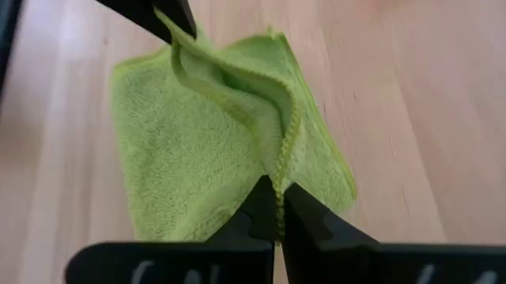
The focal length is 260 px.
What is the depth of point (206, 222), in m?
0.17
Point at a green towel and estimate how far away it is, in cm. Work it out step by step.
Position in the image: (220, 125)
Edges: (118, 140), (315, 105)
Size in the image = √((315 - 118)² + (140 - 105)²) = 200 px
Actual size ≈ 15.1 cm
Distance from the camera = focal length · actual size / size in the image = 260 · 15.1 / 200 = 19.6 cm
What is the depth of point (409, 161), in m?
0.18
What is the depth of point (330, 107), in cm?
19.2
